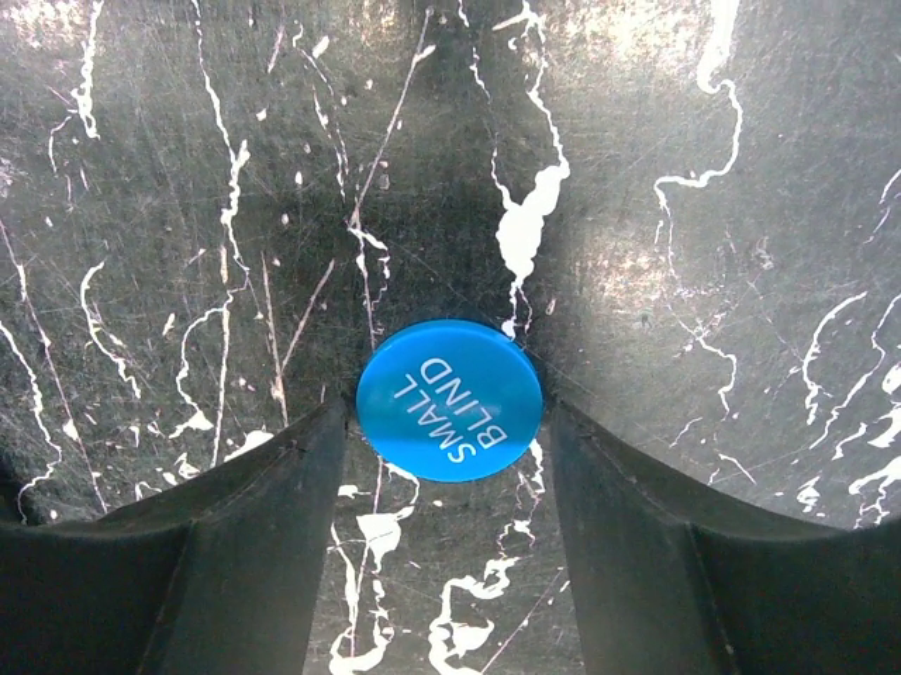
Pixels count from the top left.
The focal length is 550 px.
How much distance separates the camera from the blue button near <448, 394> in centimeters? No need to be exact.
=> Approx. 15 cm.
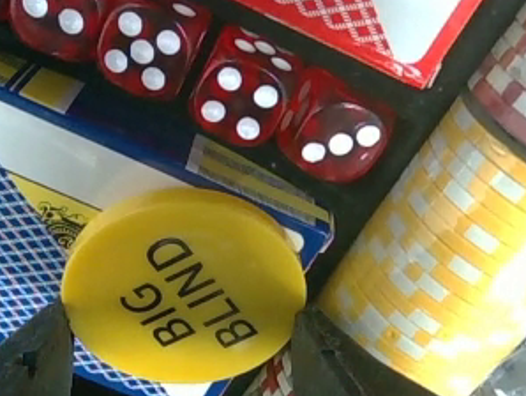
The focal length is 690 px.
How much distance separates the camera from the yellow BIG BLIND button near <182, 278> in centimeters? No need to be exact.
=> Approx. 14 cm.
